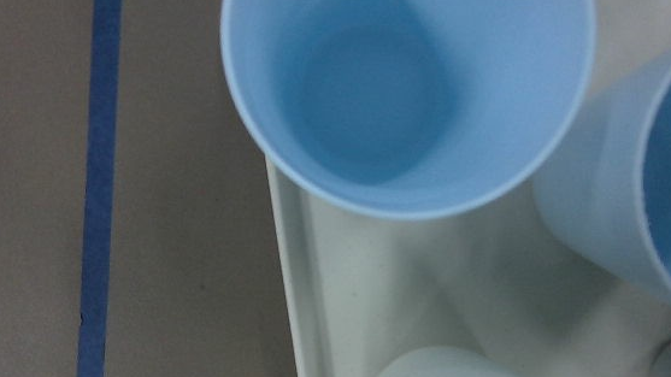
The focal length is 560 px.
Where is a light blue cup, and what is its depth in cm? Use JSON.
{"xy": [407, 80], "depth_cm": 19.4}
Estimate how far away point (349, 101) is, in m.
0.195
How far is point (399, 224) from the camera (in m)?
0.201
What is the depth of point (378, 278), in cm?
20.3
